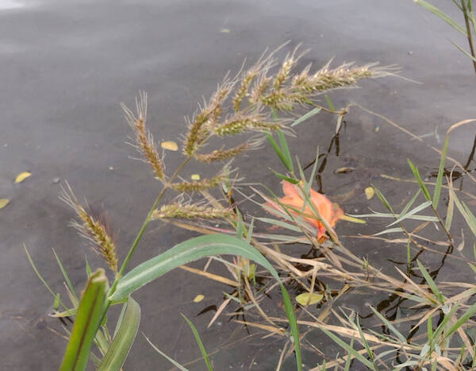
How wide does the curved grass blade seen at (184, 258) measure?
1.2 cm.
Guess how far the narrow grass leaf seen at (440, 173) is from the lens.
52.8 cm.
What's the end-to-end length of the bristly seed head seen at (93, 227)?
6.7 cm.
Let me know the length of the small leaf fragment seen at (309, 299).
2.3 cm.
